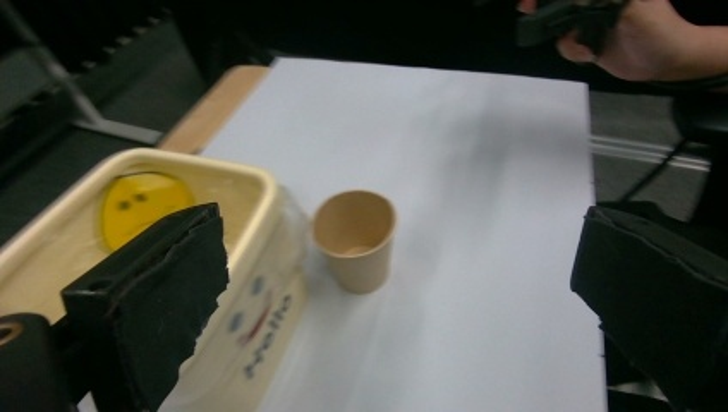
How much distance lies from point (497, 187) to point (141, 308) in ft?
1.38

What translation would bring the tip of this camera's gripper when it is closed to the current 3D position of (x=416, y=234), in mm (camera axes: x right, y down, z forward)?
(47, 23, 289)

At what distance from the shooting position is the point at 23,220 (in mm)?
1418

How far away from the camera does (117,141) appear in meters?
1.68

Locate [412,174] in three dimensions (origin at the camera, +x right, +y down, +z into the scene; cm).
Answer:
(6.0, -4.0, 45.9)

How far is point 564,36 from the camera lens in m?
0.38

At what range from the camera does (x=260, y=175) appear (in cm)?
26.7

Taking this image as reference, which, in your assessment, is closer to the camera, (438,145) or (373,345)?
(373,345)

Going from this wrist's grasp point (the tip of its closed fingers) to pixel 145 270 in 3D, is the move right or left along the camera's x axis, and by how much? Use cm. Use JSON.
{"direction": "left", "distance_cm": 4.7}

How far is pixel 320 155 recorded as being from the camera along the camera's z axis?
1.636 feet

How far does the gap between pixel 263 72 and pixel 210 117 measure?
0.466ft

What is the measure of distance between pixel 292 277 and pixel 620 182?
120.1 cm

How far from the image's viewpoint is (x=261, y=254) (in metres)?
0.25

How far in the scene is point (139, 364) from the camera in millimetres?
61

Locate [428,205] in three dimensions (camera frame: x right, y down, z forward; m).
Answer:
(0.073, -0.001, 0.426)

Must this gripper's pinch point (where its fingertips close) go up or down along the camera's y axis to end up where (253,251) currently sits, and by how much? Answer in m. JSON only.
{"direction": "down", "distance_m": 0.022}

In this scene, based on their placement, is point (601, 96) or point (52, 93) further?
point (52, 93)

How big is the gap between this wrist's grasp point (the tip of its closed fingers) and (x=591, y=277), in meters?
0.05

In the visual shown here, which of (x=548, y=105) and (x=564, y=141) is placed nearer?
(x=564, y=141)

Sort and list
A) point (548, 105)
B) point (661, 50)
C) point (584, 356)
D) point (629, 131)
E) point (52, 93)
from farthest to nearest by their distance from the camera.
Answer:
point (52, 93)
point (629, 131)
point (548, 105)
point (661, 50)
point (584, 356)

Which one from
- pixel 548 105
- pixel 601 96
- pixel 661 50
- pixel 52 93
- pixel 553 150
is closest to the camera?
pixel 661 50

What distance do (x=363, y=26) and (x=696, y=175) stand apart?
1.10 metres

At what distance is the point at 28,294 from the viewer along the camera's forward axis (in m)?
0.26

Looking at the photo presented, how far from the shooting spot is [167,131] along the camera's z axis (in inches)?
65.87

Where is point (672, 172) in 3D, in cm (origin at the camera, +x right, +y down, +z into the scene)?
(95.8, -10.6, 115.0)

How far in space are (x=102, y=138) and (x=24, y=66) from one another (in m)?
0.37

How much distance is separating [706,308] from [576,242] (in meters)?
0.35
